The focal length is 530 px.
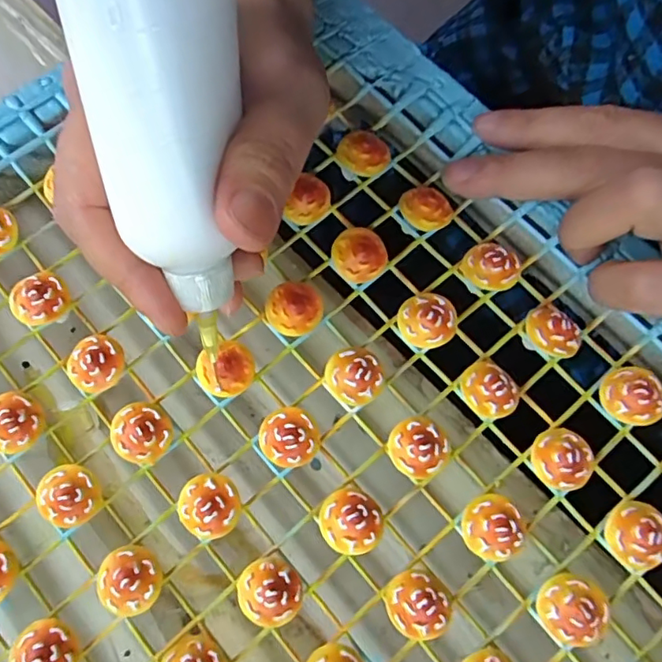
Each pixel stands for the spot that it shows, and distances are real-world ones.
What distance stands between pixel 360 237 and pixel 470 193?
0.156ft

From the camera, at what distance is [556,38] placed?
11.18 inches

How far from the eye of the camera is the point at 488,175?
0.21 m

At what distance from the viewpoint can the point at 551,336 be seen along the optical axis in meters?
0.19

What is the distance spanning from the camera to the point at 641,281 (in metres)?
0.18

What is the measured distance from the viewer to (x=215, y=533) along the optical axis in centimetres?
16.0

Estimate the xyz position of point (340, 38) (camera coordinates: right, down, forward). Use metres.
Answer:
(0.002, -0.123, 0.240)

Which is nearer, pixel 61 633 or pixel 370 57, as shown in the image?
pixel 61 633

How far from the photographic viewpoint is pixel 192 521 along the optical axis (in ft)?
0.52

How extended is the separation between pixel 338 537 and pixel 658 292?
12.3 cm

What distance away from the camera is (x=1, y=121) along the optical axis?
202 mm

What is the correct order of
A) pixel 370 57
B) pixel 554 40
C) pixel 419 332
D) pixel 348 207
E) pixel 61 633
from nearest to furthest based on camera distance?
pixel 61 633 → pixel 419 332 → pixel 348 207 → pixel 370 57 → pixel 554 40

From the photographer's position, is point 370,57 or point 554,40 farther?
point 554,40

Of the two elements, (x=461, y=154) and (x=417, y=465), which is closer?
(x=417, y=465)

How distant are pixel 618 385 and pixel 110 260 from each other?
0.17 metres

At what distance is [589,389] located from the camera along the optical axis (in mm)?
195

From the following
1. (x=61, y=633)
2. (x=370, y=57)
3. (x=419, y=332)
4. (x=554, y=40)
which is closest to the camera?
(x=61, y=633)

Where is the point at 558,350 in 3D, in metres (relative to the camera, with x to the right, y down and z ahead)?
(0.075, 0.008, 0.192)

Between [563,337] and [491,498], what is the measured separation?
0.06 meters

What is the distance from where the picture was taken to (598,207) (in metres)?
0.18

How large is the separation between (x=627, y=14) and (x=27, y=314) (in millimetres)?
239

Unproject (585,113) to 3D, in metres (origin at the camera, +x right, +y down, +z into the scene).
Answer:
(0.087, -0.075, 0.207)

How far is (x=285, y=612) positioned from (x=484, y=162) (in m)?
0.17
